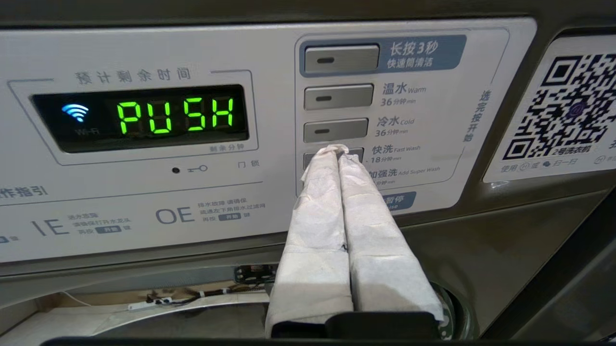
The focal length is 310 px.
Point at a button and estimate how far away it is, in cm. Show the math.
Pixel: (340, 96)
Edges: (304, 99), (372, 94)
Span in pixels = √((372 - 304)² + (99 - 94)²) = 68 px
Real span ≈ 2.5 cm
Distance = focal length × real span / span in pixels = 310 × 2.5 / 68 = 11.4 cm
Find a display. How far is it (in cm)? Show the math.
Pixel: (108, 120)
Edges: (45, 124), (246, 114)
Span in pixels = √((246 - 45)² + (124 - 114)²) = 201 px
Real span ≈ 6.8 cm
Distance = focal length × real span / span in pixels = 310 × 6.8 / 201 = 10.5 cm
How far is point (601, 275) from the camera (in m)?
0.32
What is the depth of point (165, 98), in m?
0.11
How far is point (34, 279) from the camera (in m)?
0.16
